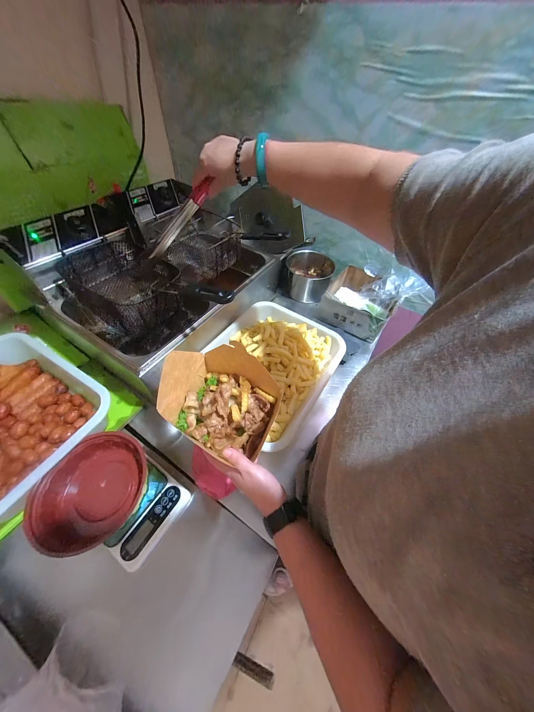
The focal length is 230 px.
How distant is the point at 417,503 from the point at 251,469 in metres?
0.21

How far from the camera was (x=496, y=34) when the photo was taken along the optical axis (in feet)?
1.28

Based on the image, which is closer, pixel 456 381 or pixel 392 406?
pixel 456 381

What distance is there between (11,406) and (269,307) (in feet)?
2.14

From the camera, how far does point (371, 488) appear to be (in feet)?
0.61

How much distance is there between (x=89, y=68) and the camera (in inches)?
26.82

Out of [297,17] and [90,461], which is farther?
[297,17]

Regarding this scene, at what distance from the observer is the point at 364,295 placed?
76.4 centimetres

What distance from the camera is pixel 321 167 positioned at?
32.3 centimetres

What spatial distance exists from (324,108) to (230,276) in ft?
1.74

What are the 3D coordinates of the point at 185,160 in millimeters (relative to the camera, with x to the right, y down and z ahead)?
(-330, -795, 917)

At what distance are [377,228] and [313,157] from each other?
0.14m

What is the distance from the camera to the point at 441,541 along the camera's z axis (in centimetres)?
13.8

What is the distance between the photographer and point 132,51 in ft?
2.10

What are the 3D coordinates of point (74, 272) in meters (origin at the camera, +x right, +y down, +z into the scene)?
(-0.460, -0.199, 0.538)

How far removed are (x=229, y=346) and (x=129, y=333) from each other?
340 millimetres

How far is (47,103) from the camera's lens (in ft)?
2.02

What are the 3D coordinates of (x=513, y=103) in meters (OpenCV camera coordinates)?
(0.458, -0.469, 0.419)

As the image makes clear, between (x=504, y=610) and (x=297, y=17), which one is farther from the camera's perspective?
(x=297, y=17)

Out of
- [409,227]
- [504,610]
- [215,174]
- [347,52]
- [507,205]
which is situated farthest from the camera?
[347,52]

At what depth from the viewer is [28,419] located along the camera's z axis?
483 millimetres

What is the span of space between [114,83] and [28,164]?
1.395ft

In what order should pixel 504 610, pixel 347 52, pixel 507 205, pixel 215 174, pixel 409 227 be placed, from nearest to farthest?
pixel 504 610 < pixel 507 205 < pixel 409 227 < pixel 215 174 < pixel 347 52
